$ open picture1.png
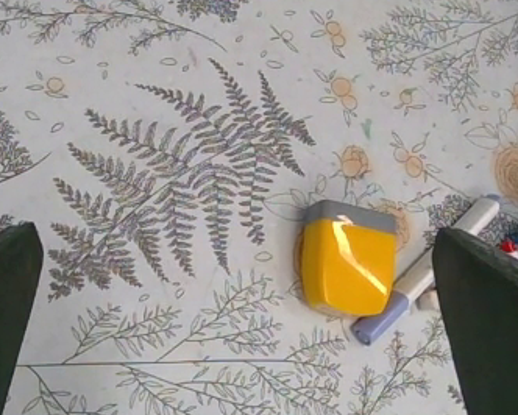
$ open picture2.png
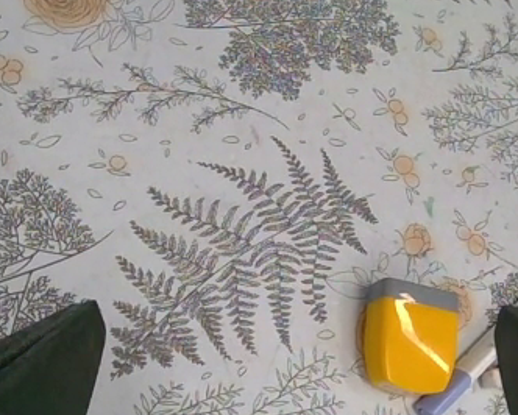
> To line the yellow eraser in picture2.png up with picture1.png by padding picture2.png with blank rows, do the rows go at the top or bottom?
bottom
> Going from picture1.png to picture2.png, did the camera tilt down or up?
up
